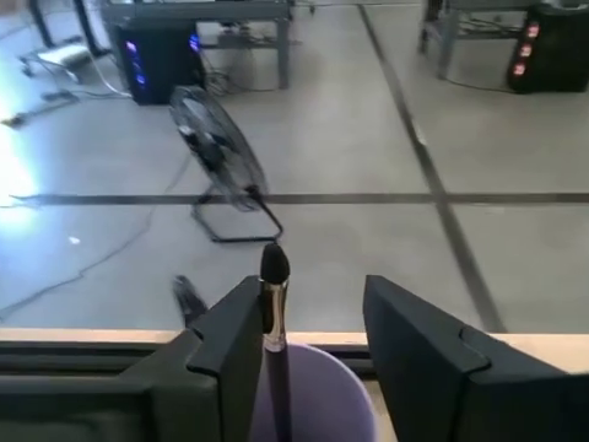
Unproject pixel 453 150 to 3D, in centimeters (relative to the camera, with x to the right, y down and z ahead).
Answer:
(88.0, -39.2, 223.4)

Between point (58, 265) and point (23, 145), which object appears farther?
point (23, 145)

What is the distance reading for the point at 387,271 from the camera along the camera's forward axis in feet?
5.051

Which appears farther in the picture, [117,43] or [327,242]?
[117,43]

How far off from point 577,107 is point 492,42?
1200 mm

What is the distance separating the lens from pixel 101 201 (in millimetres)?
1866

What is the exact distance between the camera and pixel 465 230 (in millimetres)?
1726

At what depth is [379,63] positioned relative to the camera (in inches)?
127.72

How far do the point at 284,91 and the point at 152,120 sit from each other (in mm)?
931

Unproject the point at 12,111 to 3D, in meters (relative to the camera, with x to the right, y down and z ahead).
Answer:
(-1.921, -0.749, 2.620)

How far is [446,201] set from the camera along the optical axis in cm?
187.4

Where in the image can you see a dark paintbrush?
(274,307)

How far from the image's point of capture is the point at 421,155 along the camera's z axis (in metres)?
2.188

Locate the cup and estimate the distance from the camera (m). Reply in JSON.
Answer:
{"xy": [323, 399], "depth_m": 0.181}

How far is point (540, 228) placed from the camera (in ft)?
5.708

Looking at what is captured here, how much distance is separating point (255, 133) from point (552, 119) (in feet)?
6.048

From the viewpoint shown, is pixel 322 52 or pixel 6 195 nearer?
pixel 6 195

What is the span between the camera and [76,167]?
210.0cm

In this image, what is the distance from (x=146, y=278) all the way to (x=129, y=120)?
1.413 metres
